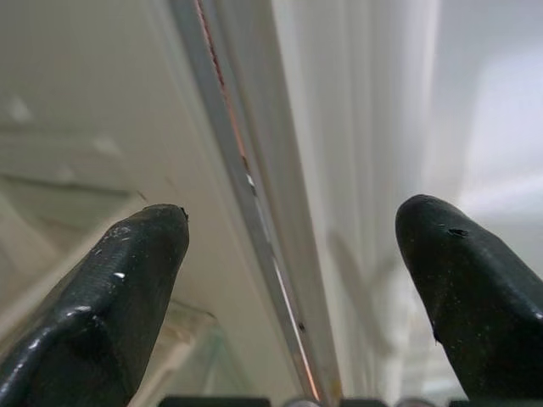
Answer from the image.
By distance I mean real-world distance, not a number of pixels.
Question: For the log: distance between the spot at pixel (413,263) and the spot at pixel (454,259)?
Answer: 0.02 metres

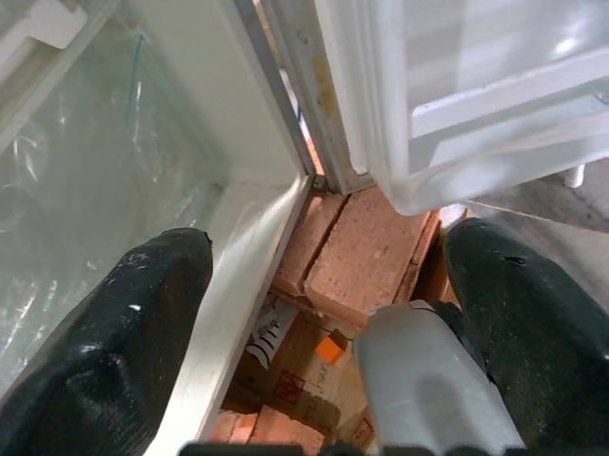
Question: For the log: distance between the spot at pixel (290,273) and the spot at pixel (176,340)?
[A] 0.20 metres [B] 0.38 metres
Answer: [B] 0.38 metres

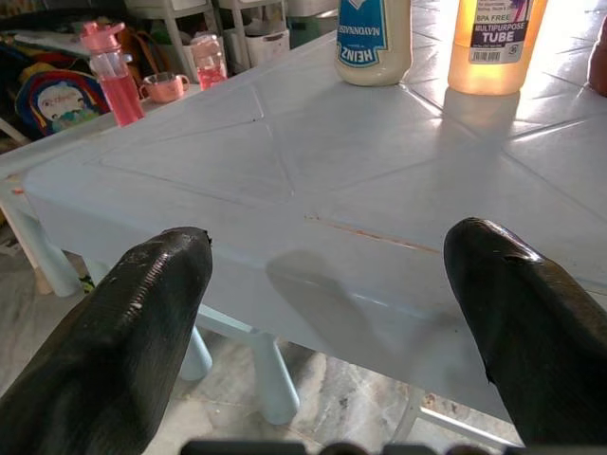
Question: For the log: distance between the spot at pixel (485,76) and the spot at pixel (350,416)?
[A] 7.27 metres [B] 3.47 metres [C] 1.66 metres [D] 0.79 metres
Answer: [D] 0.79 metres

